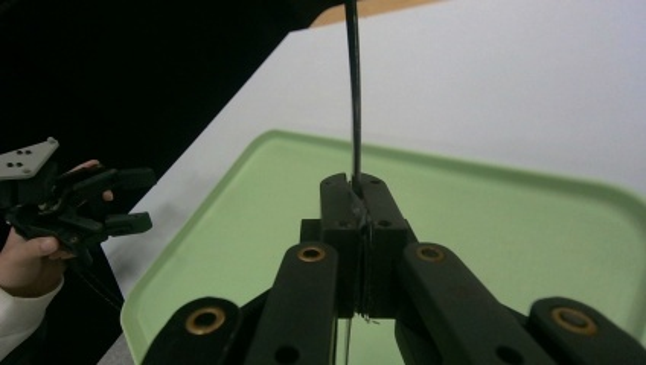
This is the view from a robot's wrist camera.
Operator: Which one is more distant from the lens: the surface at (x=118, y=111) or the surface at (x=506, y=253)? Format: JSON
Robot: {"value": "surface at (x=118, y=111)"}
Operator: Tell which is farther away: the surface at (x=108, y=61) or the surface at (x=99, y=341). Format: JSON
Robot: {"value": "surface at (x=99, y=341)"}
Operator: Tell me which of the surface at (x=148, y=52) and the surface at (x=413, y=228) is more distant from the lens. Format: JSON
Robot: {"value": "surface at (x=148, y=52)"}
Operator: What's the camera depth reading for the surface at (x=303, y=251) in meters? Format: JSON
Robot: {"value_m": 0.073}
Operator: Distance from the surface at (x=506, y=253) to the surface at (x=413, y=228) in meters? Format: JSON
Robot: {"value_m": 0.060}
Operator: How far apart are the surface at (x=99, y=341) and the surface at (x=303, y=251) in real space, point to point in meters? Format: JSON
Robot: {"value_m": 1.385}
